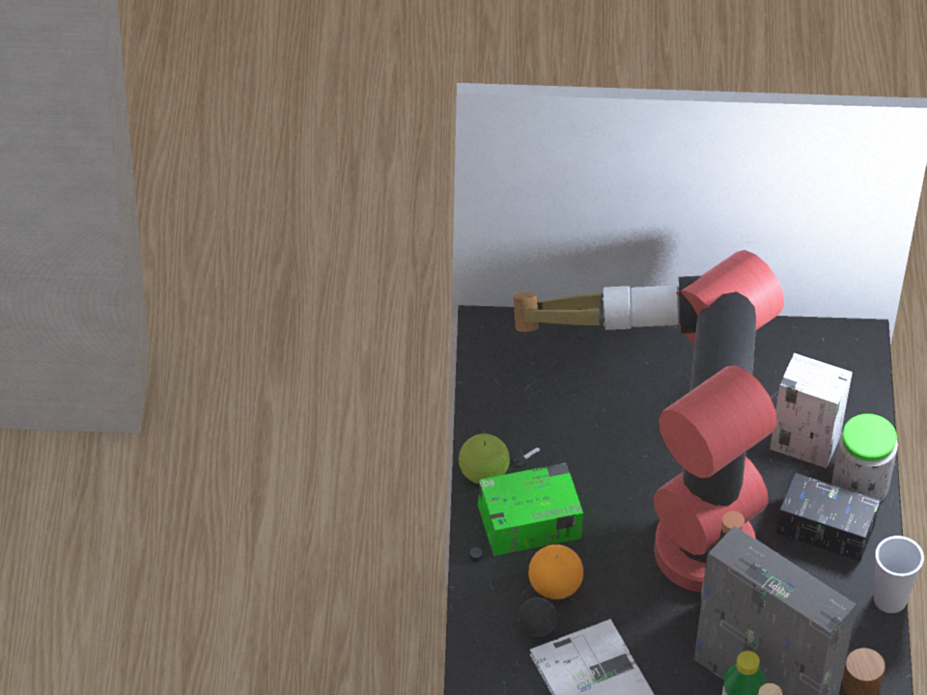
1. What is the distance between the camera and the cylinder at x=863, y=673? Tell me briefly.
About 459 cm from the camera.
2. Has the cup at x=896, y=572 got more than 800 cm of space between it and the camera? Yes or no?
No.
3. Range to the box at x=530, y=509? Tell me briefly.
Roughly 473 cm.
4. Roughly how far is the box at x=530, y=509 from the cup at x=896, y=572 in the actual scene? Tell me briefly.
I'd say 53 cm.
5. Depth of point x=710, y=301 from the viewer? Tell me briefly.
473 cm, roughly.
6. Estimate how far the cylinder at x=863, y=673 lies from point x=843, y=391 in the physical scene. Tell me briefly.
It's about 42 cm.
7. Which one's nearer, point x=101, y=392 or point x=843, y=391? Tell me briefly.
Point x=843, y=391 is the nearer one.
